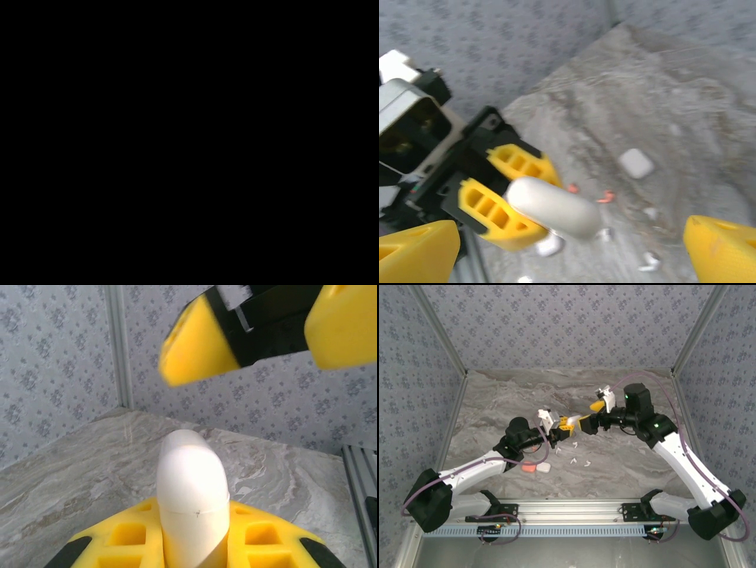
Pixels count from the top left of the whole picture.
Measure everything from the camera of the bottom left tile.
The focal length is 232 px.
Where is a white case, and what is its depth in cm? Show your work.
Position in the image: (191, 485)
Endpoints: (157, 498), (229, 498)
Apparent size = 229 - 157 = 72 px
True size ≈ 2.0 cm
Depth = focal length × true size / apparent size = 232 × 2.0 / 72 = 6.4 cm
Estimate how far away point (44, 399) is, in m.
0.592
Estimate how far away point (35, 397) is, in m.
0.568
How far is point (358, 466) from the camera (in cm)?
55.3
